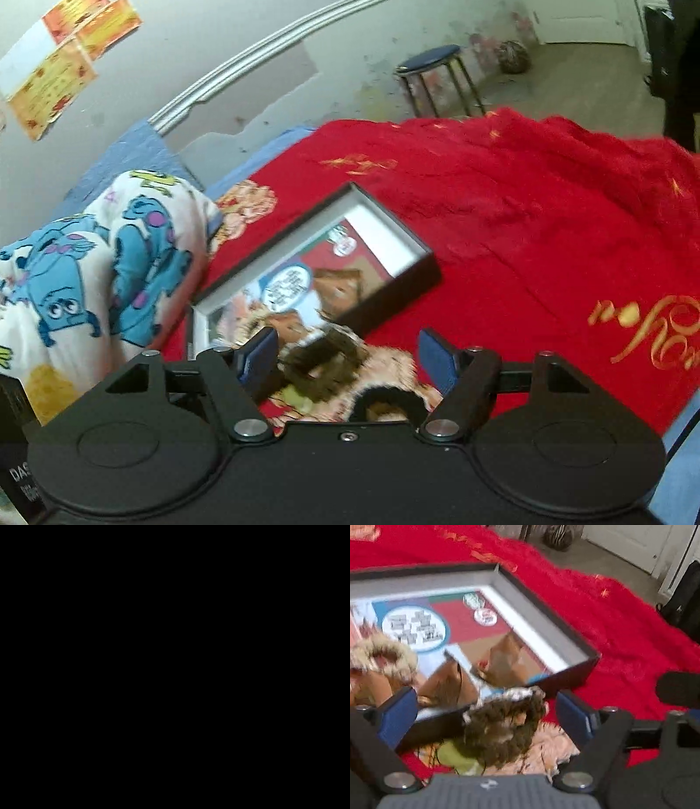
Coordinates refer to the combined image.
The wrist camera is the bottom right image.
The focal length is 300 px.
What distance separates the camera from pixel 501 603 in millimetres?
421

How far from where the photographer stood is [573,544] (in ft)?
8.546

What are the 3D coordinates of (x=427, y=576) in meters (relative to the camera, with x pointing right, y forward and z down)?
(-0.126, 0.369, -0.117)

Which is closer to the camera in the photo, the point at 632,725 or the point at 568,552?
the point at 632,725

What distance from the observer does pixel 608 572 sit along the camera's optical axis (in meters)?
2.321

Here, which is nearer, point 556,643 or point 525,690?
point 525,690

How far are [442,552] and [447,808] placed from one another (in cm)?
49.8

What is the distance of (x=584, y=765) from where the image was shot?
0.233ft

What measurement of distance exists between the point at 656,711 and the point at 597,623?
186 millimetres

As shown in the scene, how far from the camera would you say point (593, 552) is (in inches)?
102.51

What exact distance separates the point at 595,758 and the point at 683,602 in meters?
1.774

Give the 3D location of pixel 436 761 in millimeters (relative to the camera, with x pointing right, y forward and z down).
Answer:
(-68, 226, 77)

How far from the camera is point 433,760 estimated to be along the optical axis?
226 mm

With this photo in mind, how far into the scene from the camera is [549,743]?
0.907 feet

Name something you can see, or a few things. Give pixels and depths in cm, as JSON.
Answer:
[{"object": "tan scrunchie", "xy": [383, 654], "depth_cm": 27.4}, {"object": "red bedspread", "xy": [595, 613], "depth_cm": 49.9}, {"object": "shallow black box", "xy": [547, 622], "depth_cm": 38.7}, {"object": "dark brown scrunchie", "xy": [504, 727], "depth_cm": 23.2}]

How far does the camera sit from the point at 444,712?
21.6 cm

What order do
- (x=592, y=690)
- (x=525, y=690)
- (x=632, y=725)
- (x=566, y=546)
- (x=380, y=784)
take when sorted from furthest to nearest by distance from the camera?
(x=566, y=546), (x=592, y=690), (x=525, y=690), (x=632, y=725), (x=380, y=784)

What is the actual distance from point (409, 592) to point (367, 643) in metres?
0.122
